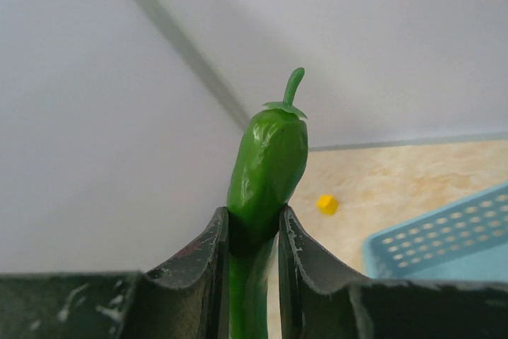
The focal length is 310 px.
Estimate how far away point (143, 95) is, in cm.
66.7
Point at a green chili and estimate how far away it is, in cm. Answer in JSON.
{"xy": [269, 169], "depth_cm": 12.5}
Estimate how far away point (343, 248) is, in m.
0.467
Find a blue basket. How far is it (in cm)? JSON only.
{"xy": [491, 238], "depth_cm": 32.9}
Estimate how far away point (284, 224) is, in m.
0.117
